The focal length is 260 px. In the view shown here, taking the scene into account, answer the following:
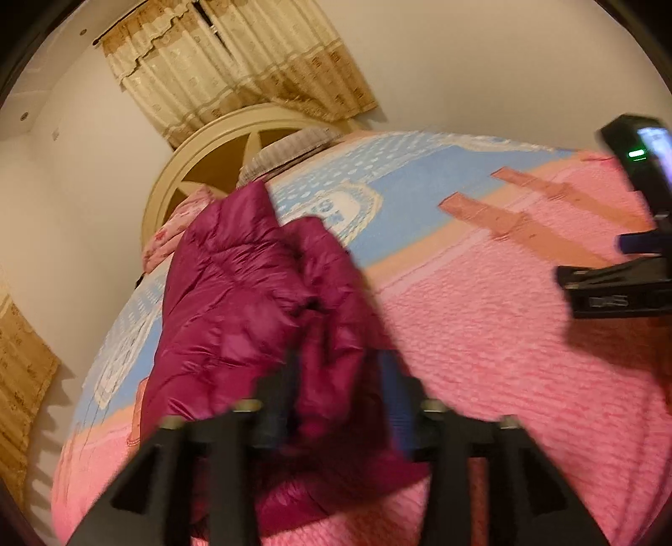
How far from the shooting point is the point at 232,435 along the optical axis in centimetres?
6.3

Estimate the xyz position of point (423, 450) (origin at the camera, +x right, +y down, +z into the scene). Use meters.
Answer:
(0.026, 0.048, 0.064)

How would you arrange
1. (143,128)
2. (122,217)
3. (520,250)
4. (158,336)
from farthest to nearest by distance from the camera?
(122,217), (143,128), (158,336), (520,250)

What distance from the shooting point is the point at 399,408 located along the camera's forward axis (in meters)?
0.083

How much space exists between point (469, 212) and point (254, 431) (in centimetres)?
33.3

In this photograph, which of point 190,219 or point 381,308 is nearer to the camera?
point 381,308

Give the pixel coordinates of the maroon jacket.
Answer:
(235,303)

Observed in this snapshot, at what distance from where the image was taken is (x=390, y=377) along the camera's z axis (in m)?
0.101

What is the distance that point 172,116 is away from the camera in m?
1.188

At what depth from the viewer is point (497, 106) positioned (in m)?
0.971

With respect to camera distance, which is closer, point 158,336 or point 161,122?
point 158,336

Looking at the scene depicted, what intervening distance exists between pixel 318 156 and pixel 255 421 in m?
1.330

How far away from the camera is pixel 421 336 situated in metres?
0.200

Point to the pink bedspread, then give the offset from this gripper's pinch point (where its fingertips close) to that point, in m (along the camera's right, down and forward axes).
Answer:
(483, 336), offset (0.110, 0.001, 0.041)

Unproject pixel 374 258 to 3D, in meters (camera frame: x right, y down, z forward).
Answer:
(0.045, -0.037, 0.313)

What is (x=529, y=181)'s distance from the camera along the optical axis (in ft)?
0.924

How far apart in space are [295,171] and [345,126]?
2.483 feet

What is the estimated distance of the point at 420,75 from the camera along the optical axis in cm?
135.3

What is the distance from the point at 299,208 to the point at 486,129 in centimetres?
143.8
